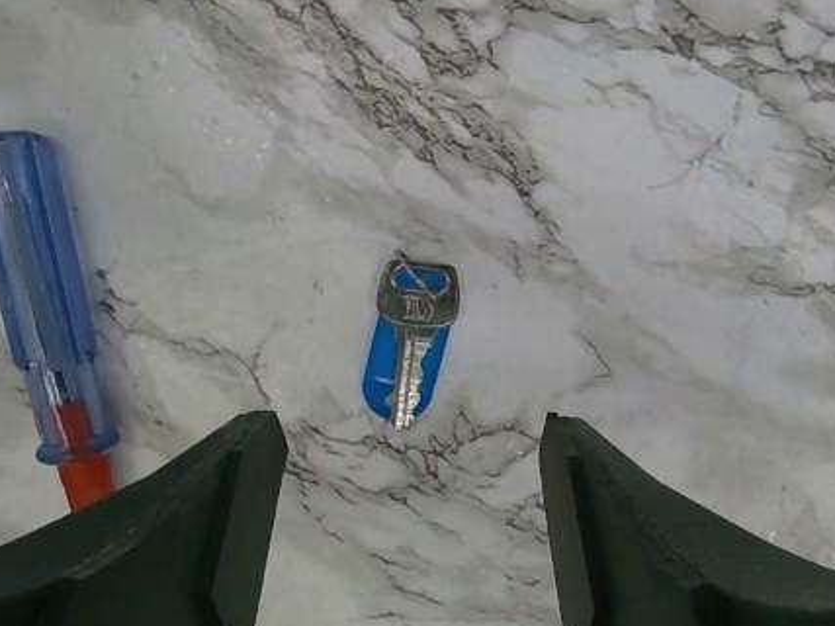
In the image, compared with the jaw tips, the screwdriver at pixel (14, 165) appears higher.
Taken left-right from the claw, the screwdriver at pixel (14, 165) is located 4.4 inches to the left.
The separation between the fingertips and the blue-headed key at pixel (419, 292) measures 3.4 inches.
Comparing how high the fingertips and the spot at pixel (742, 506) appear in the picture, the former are higher.
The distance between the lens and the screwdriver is 8.2 inches.
